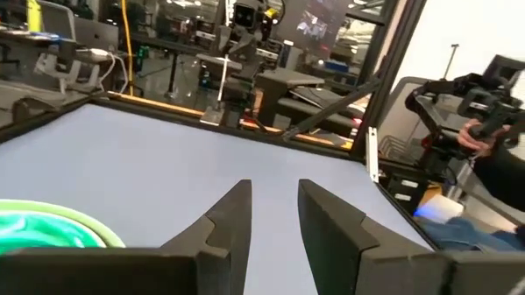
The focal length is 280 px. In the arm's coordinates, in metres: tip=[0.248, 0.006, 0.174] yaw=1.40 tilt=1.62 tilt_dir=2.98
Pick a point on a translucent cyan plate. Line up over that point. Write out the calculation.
Translucent cyan plate: at (2, 231)
Where the gripper would land: below the image
Gap right in the image ≈ -0.200 m
Gap up in the image ≈ 0.121 m
Image right, in the arm's axes = (cos(yaw), sin(yaw)) = (cos(1.40), sin(1.40)) = (0.170, 0.985)
Image up, in the arm's axes = (-sin(yaw), cos(yaw)) = (-0.985, 0.170)
Move = gap right × image right + gap up × image up = -0.200 × (0.170, 0.985) + 0.121 × (-0.985, 0.170) = (-0.153, -0.176) m
Target = tip + move = (0.248, 0.006) + (-0.153, -0.176) = (0.095, -0.170) m
Length of the move = √((-0.153)² + (-0.176)²) = 0.233 m
Already lined up (within 0.02 m)? 0.233 ≥ 0.02, so no
